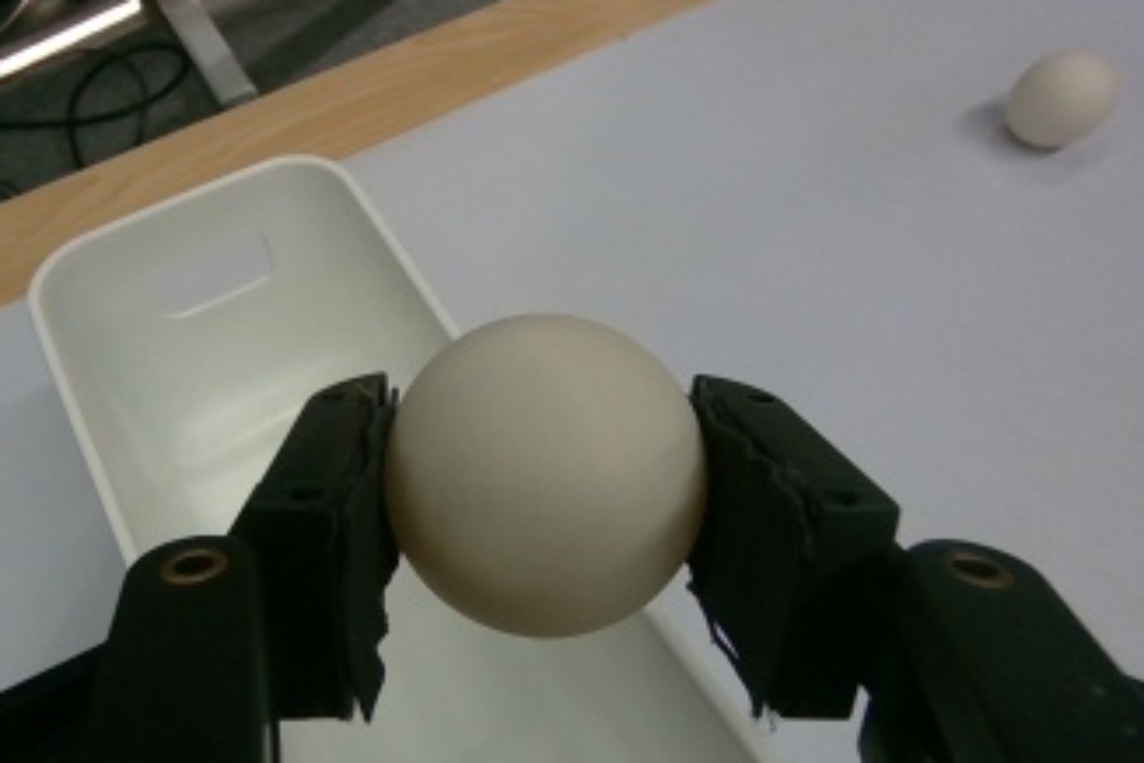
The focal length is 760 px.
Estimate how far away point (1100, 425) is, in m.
0.28
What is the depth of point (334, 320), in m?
0.29
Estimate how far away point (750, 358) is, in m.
0.30
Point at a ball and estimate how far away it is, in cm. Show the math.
Location: (544, 474)
Endpoints: (386, 476), (704, 476)
Size in the image = 704 - 386 = 318 px
Actual size: about 3.8 cm
Distance = focal length * actual size / size in the image = 760 * 3.8 / 318 = 9.1 cm
